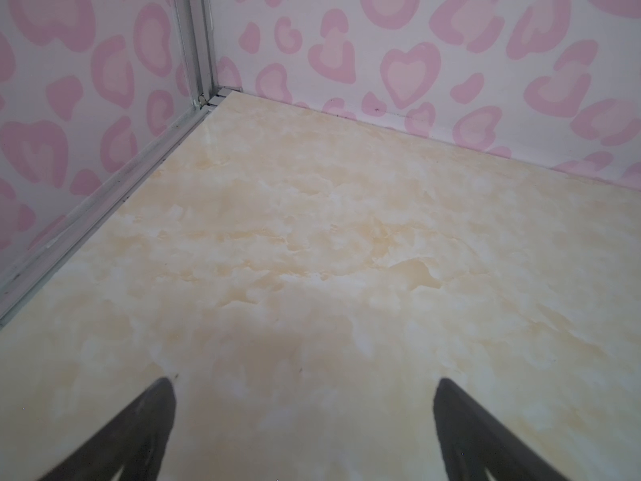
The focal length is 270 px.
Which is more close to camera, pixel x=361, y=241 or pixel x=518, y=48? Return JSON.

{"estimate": "pixel x=361, y=241"}

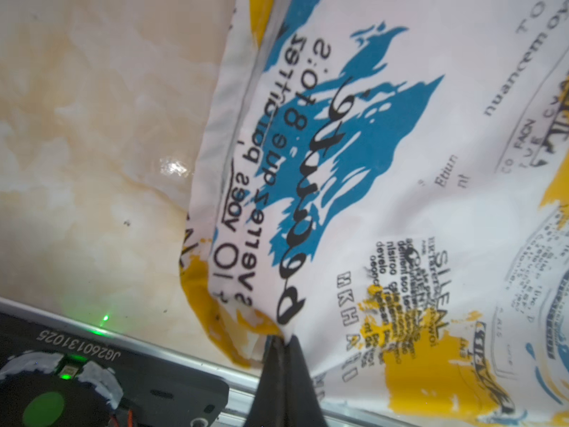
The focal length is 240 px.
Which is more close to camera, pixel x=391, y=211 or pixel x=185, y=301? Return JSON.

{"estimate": "pixel x=391, y=211"}

